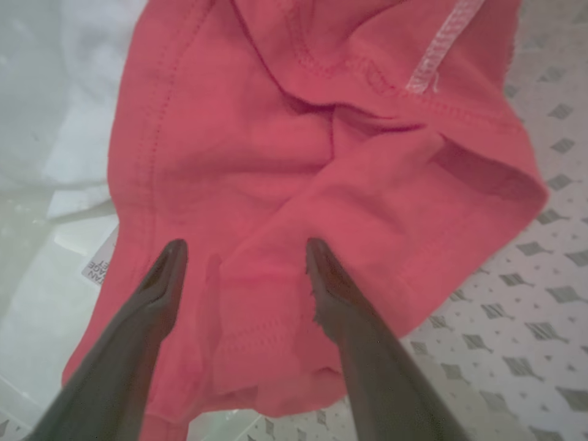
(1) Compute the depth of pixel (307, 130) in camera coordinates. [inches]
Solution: 4.8 in
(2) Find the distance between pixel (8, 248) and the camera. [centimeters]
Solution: 13.2 cm
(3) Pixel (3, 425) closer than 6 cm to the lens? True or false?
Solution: false
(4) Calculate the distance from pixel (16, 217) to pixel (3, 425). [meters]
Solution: 0.110 m
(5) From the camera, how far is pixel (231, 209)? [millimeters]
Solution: 122 mm
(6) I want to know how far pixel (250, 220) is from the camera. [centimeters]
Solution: 12.4 cm
